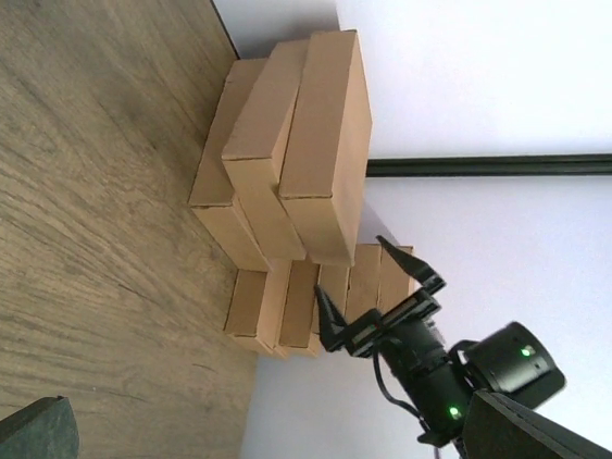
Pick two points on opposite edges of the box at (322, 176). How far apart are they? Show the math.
Physical size ≈ 31.3 cm
Edges: (313, 260), (339, 31)
Apparent size = √((339 - 313)² + (260 - 31)²) = 230 px
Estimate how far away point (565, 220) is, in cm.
77.3
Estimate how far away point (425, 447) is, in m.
0.712
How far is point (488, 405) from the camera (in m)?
0.086
